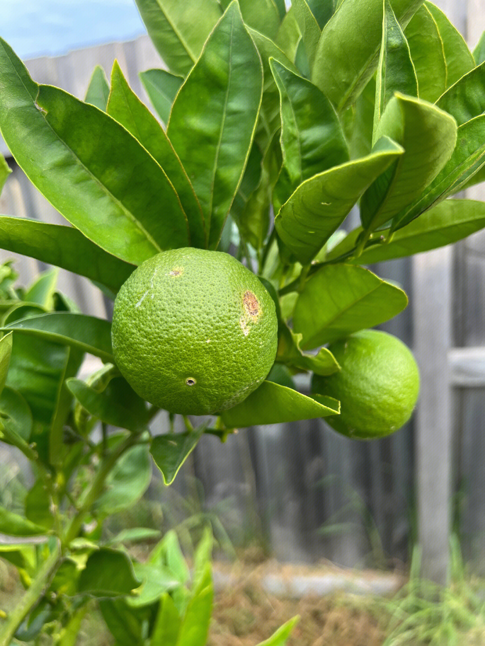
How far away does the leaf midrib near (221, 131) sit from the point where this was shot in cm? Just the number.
28.1
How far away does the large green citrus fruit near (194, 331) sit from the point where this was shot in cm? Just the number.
24.6
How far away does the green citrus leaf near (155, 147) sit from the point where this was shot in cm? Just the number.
27.5
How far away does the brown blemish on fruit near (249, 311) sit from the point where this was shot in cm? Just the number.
25.5
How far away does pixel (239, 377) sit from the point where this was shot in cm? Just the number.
25.5
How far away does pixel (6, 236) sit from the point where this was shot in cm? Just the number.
26.8
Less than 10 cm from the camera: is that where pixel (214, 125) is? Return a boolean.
false
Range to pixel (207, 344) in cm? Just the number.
24.7
